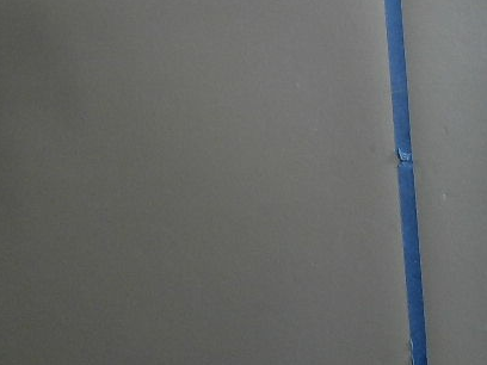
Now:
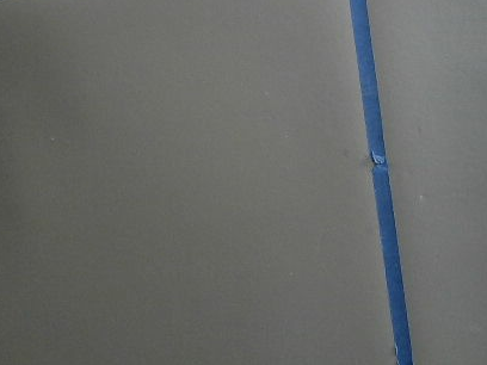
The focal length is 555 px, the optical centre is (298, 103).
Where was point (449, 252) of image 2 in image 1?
[468, 251]
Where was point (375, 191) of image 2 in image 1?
[399, 187]
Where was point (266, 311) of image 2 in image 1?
[286, 301]
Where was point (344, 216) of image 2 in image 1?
[367, 211]
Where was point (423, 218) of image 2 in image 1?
[444, 217]
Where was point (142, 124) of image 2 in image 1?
[174, 110]
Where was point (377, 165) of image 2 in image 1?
[403, 162]
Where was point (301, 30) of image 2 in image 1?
[335, 26]
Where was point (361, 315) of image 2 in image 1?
[378, 309]
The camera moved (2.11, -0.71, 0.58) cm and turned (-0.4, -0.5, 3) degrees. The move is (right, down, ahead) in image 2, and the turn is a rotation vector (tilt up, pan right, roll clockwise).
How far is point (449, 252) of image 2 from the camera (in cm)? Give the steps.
Same point in image 1: (468, 251)
Lens distortion: small
Corrected for the turn = (468, 251) rotated by (0.4, 0.5, -3) degrees = (480, 238)
Shift in x = 480 - 449 = 31 px
Pixels from centre = 480 - 298 = 182 px
Depth = (focal length × move right - pixels from centre × move ahead) / shift = (555 × 2.11 - 182 × 0.58) / 31 = (1171.05 - 105.56) / 31 = 1065.49 / 31 = 34.4 cm
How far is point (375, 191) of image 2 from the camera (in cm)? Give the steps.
Same point in image 1: (399, 187)
Lens distortion: small
Corrected for the turn = (399, 187) rotated by (0.4, 0.5, -3) degrees = (408, 178)
Shift in x = 408 - 375 = 33 px
Pixels from centre = 408 - 298 = 110 px
Depth = (focal length × move right - pixels from centre × move ahead) / shift = (555 × 2.11 - 110 × 0.58) / 33 = (1171.05 - 63.8) / 33 = 1107.25 / 33 = 33.6 cm
